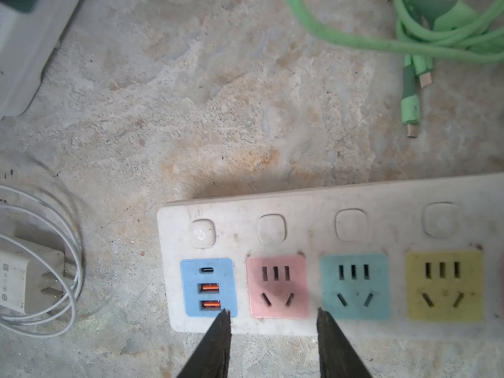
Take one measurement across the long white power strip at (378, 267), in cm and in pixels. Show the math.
True size ≈ 7.6 cm
Endpoints: (371, 183), (384, 336)
Apparent size = √((384 - 371)² + (336 - 183)²) = 154 px
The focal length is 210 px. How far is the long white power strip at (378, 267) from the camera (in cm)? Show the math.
Distance = focal length · true size / apparent size = 210 · 7.6 / 154 = 10.4 cm
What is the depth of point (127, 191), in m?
0.169
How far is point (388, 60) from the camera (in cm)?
12.9
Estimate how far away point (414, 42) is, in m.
0.119
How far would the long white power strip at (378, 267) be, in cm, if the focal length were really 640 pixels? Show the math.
Distance = focal length · true size / apparent size = 640 · 7.6 / 154 = 31.6 cm
